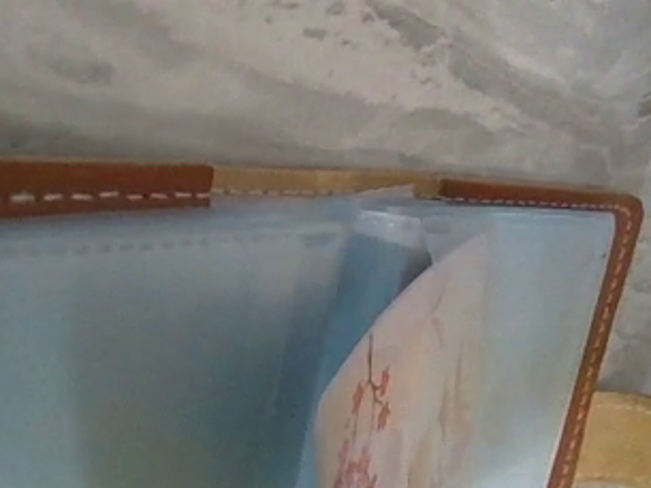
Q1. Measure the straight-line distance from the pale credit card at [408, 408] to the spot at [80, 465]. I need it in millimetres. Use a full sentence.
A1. The real-world distance between the pale credit card at [408, 408] and the spot at [80, 465] is approximately 41 mm.

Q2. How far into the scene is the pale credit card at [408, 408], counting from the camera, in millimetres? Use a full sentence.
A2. Relative to the camera, the pale credit card at [408, 408] sits at a depth of 107 mm.

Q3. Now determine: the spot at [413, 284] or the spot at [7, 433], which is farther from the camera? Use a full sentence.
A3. Of the two, the spot at [413, 284] and the spot at [7, 433], the farther is the spot at [413, 284].

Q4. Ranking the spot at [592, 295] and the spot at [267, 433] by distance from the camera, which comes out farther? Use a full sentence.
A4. Ranking the spot at [592, 295] and the spot at [267, 433] by depth, the farther comes out as the spot at [592, 295].

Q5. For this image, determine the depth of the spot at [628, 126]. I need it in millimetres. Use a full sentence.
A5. In this image, the depth of the spot at [628, 126] is roughly 152 mm.

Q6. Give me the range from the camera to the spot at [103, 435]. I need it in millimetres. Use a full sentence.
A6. The distance between the lens and the spot at [103, 435] is 90 mm.

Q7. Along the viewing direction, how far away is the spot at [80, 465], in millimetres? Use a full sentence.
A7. Seen from the camera, the spot at [80, 465] lies at a depth of 89 mm.

